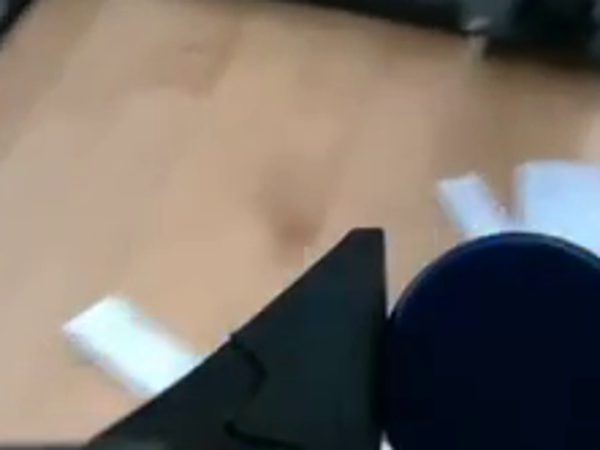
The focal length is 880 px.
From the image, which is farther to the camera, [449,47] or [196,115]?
[449,47]

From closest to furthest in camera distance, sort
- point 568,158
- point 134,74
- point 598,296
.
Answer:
1. point 598,296
2. point 568,158
3. point 134,74

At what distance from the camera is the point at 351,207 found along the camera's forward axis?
1.638 feet

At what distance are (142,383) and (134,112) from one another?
0.599ft

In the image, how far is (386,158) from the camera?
0.524 meters

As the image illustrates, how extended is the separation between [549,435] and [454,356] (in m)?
0.012

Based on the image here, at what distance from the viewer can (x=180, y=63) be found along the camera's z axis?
0.574 metres

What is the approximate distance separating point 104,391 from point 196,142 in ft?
0.532

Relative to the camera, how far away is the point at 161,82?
0.563 m

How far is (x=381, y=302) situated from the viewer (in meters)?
0.091

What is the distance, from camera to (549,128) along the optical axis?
1.776ft

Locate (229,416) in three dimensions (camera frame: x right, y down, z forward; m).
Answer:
(-0.005, 0.013, 0.066)

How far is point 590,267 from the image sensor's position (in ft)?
0.280

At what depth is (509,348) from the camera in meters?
0.087

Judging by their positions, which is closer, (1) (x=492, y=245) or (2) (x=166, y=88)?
(1) (x=492, y=245)

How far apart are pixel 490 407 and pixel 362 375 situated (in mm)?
14

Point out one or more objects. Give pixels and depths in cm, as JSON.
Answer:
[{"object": "small black cylindrical tube", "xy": [514, 383], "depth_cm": 8.7}]

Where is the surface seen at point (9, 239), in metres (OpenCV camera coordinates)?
(-0.147, 0.006, 0.484)
